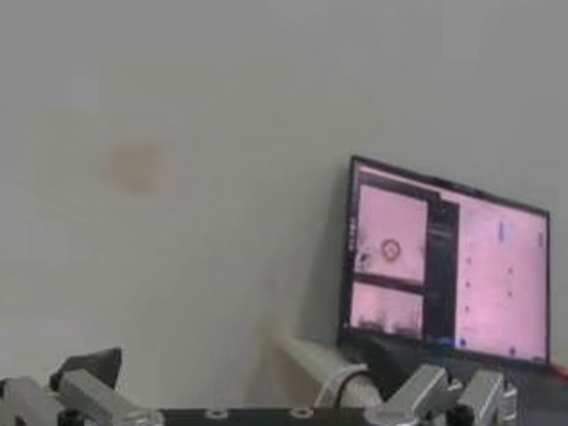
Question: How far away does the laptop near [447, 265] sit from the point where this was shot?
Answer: 34in

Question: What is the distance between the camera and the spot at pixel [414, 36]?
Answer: 35in

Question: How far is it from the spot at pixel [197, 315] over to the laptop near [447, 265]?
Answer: 14in

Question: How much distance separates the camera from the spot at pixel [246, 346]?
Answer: 32in

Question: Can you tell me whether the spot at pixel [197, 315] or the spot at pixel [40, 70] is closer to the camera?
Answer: the spot at pixel [40, 70]

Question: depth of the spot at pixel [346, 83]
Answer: 33in

